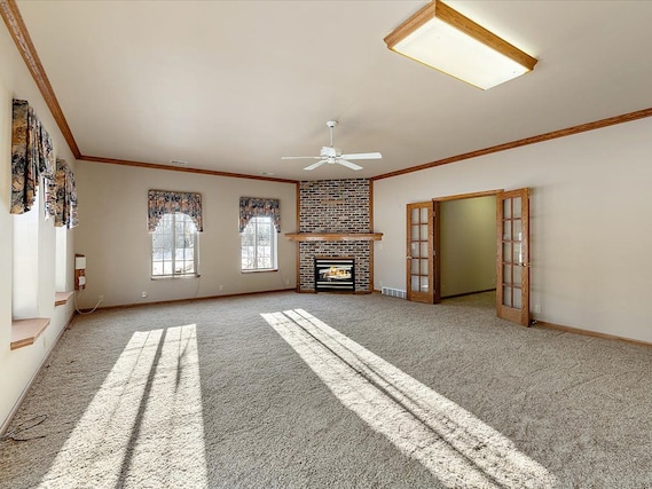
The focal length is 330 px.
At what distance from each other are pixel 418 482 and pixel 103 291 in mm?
6245

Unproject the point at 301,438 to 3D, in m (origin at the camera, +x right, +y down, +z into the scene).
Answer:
(-0.16, 1.27, 2.17)

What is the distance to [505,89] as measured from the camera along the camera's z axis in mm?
3374

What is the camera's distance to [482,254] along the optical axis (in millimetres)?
8018

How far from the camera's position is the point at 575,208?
4.57 meters

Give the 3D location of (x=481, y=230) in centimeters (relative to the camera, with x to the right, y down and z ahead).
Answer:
(377, -33, 800)

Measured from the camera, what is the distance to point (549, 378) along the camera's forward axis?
3069 millimetres

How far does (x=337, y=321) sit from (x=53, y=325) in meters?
3.65

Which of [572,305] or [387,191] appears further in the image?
[387,191]

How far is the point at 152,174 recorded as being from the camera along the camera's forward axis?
6.51m

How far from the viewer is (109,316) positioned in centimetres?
549

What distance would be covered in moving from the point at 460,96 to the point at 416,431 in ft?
10.6

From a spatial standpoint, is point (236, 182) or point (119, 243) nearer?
point (119, 243)

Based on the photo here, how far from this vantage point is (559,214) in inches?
187

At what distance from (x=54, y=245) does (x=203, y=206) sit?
3367mm

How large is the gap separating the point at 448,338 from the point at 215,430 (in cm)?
312

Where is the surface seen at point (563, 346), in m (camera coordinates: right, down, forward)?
(2.85, 1.22, 3.97)

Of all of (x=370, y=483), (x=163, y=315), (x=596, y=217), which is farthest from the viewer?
(x=163, y=315)

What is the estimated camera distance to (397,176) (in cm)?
741

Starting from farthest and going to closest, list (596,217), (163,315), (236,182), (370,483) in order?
1. (236,182)
2. (163,315)
3. (596,217)
4. (370,483)

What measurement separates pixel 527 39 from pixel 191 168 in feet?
19.9

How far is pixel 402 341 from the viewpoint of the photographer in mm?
4182

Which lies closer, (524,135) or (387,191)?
(524,135)
